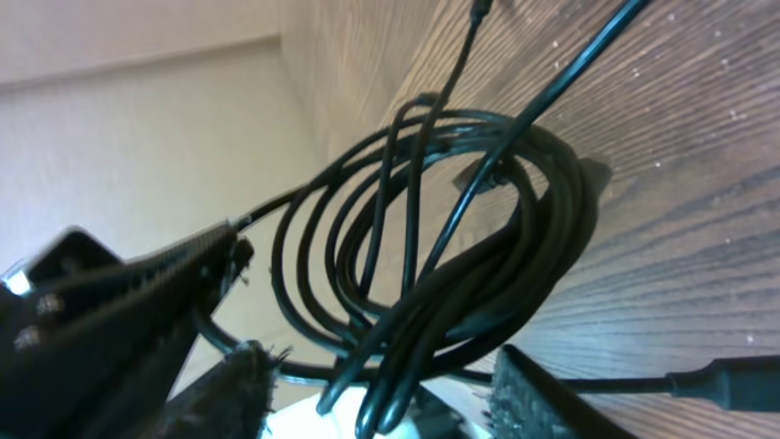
Viewed through the wrist-mounted camera, the black plug at x=737, y=382 is displaced vertically from the gripper's boresight by 72 millimetres down.
The camera is separated from the black plug at x=737, y=382 by 179 millimetres.
The TCP must translate sideways to align with the black plug at x=737, y=382, by 160 millimetres to the right.
